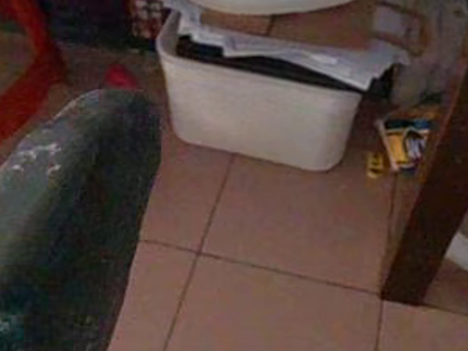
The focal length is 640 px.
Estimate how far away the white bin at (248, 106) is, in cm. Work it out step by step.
Physical size ≈ 29.6 cm
Edge pixels: (163, 69), (344, 148)
Size in pixels = √((344 − 163)² + (148 − 69)²) = 197 px
Depth = focal length × physical size ÷ size in pixels = 640 × 29.6 ÷ 197 = 96.2 cm
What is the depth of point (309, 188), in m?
0.996
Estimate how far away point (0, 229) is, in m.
0.063
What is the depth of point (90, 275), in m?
0.071
